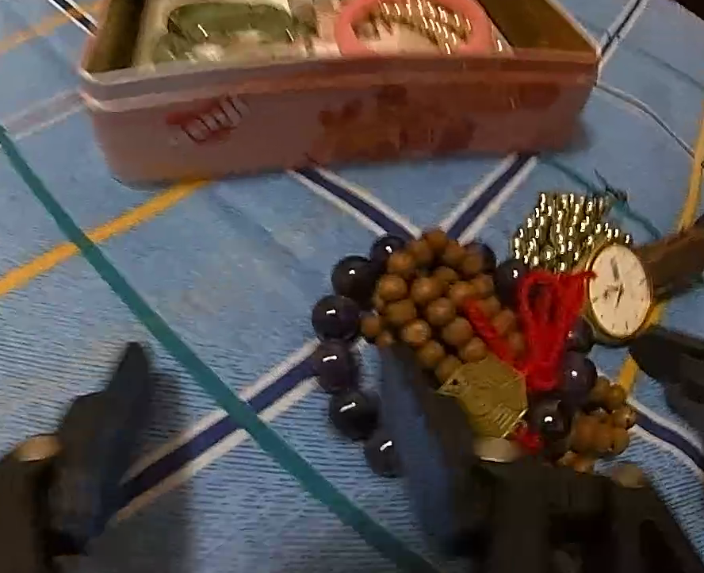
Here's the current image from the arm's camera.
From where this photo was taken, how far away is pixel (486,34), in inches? Close to 8.1 inches.
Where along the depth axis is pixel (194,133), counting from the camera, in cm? I'd say 14.8 centimeters.
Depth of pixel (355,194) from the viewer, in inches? The camera is 6.6 inches from pixel (355,194).
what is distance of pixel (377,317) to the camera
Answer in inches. It's roughly 5.1 inches from the lens.
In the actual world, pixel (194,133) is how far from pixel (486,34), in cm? Roughly 15.0 centimeters in a straight line.
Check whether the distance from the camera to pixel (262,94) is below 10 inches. Yes
